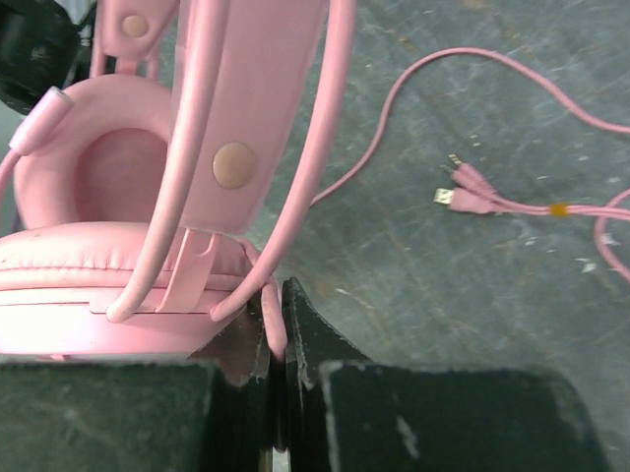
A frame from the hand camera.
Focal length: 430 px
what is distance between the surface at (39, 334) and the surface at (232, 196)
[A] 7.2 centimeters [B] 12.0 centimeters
[A]

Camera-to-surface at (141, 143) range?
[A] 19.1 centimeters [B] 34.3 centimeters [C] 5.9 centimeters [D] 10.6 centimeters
[A]

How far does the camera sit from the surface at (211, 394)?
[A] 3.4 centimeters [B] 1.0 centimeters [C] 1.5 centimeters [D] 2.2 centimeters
[A]

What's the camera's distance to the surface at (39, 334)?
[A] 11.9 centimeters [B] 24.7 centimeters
[A]

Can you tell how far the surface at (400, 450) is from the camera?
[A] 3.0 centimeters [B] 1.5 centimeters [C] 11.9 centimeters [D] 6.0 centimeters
[A]

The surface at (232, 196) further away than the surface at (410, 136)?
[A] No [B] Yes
[A]

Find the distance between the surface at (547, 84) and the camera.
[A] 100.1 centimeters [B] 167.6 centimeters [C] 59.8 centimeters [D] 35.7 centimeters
[D]

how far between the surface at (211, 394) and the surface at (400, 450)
1.5 centimeters

